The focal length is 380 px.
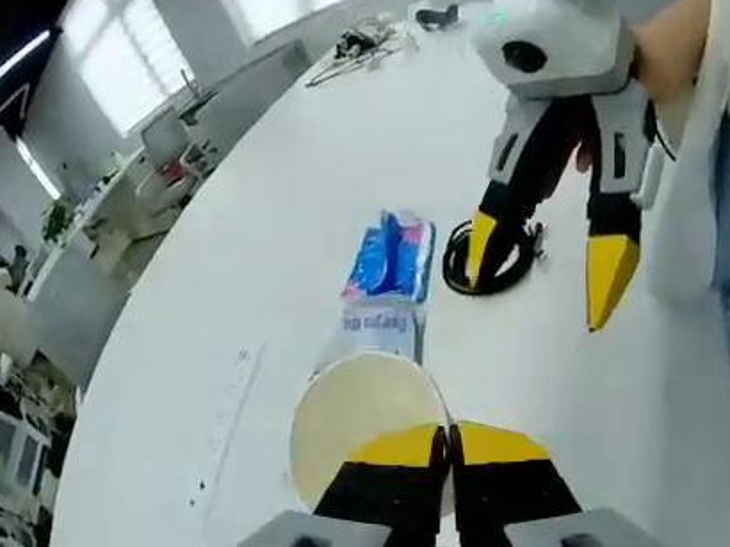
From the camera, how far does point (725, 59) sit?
0.372 feet

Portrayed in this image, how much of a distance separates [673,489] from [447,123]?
0.666 meters

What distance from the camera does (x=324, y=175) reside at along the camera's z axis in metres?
0.729

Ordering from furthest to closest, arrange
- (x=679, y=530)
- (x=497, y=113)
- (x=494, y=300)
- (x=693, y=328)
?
(x=497, y=113), (x=494, y=300), (x=693, y=328), (x=679, y=530)

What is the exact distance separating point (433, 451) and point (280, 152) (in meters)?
0.944

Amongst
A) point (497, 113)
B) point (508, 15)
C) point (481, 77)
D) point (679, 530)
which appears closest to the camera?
point (508, 15)

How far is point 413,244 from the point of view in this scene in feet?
1.585

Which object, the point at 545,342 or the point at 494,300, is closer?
the point at 545,342

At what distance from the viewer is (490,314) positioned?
0.376m

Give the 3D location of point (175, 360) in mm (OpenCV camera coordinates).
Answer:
(-342, 152, 592)

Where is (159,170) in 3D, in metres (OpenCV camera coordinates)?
(-1.700, -0.778, 2.619)

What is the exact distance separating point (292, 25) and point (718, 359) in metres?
2.653

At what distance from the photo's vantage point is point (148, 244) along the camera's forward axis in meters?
3.356

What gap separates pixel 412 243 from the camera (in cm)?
48.6

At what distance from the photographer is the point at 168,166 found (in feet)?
8.330

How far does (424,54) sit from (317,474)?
115.8 cm

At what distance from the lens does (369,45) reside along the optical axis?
1.286 meters

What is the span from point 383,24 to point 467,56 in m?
0.708

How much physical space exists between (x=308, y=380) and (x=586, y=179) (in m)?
0.439

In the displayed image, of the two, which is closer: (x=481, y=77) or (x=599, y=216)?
(x=599, y=216)

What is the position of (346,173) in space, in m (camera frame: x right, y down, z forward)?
(-0.039, -0.187, 0.696)

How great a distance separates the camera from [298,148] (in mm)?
888

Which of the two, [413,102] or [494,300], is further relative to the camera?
[413,102]
